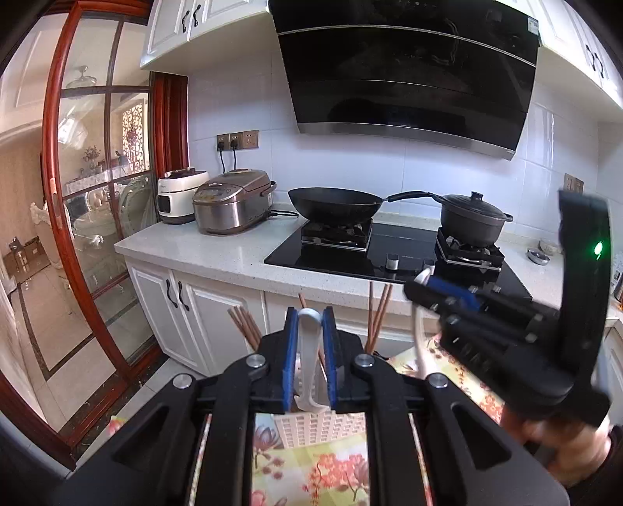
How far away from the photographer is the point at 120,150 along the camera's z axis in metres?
0.858

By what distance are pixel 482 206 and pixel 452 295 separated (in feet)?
2.049

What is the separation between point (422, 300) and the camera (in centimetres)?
16.0

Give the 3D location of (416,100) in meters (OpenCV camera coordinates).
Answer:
(0.365, -0.537, 0.640)

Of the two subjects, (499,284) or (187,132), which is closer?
(499,284)

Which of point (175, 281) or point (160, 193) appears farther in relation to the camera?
point (160, 193)

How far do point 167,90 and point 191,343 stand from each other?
54.47 inches

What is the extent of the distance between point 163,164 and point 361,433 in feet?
4.830

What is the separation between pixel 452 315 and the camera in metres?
0.120

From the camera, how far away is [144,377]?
3.405 feet

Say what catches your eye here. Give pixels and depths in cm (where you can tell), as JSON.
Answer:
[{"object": "white slotted basket", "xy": [312, 428], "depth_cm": 25.1}, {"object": "red-framed glass door", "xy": [58, 195]}, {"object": "range hood", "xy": [409, 78], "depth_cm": 58.2}, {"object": "white spoon", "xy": [310, 370], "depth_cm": 11.9}, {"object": "black wok", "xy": [335, 202]}, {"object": "white counter", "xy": [203, 249], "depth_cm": 74.5}]

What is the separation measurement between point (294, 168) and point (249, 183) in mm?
294

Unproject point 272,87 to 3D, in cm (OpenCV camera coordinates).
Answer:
(-17.8, -79.1, 91.0)

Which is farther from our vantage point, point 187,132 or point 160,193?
point 187,132

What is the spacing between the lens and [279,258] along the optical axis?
2.202 ft

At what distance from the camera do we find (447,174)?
33.57 inches

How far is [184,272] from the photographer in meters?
0.717

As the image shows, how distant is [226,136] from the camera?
3.516 ft
